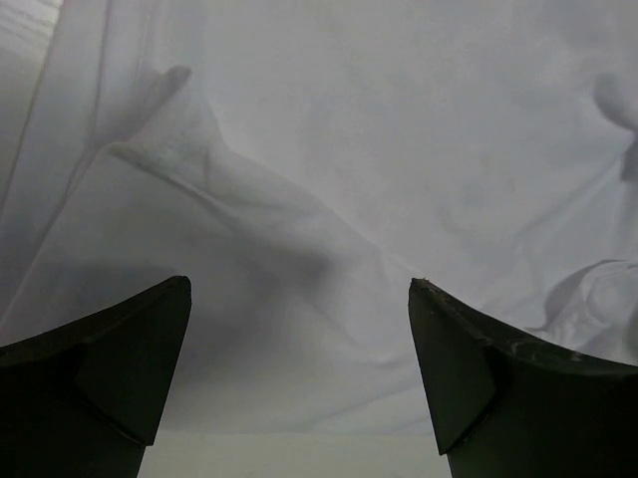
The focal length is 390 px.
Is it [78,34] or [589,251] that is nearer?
[78,34]

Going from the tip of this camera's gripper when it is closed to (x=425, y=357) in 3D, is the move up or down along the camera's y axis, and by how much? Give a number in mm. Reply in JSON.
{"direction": "down", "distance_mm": 21}

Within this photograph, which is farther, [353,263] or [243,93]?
[353,263]

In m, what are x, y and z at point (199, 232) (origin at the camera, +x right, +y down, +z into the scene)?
(-0.047, -0.004, 0.166)

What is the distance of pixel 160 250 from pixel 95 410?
81 mm

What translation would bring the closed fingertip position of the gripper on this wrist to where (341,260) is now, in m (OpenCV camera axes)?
(0.021, -0.007, 0.060)

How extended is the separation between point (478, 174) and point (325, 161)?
113 millimetres

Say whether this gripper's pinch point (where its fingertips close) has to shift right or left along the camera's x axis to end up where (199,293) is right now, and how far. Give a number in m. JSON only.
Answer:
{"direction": "left", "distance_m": 0.044}

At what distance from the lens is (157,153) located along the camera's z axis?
0.147m

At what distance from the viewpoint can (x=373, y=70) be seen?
182 millimetres

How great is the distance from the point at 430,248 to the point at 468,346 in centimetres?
15.6

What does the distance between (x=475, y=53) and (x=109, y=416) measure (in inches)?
9.10

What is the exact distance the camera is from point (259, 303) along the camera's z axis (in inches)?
7.56

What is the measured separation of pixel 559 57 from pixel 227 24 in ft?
0.715

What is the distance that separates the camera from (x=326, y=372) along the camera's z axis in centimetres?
23.1

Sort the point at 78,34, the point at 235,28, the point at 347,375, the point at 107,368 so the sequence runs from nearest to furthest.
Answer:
1. the point at 107,368
2. the point at 78,34
3. the point at 235,28
4. the point at 347,375

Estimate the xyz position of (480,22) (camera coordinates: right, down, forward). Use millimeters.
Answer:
(90, -117, 205)

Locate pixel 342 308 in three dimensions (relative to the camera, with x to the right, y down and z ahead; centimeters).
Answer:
(1.7, 3.7, 22.1)

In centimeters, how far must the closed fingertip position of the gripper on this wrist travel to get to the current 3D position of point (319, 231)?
5.3

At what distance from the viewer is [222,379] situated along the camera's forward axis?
19.5 centimetres

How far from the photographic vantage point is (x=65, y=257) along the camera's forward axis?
143 mm

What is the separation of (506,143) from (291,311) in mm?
173

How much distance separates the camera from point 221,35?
14.5 cm

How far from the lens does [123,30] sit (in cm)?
13.0

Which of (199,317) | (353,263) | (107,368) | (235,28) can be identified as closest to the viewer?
(107,368)

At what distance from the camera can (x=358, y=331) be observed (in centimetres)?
23.3

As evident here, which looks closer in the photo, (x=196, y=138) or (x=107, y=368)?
(x=107, y=368)
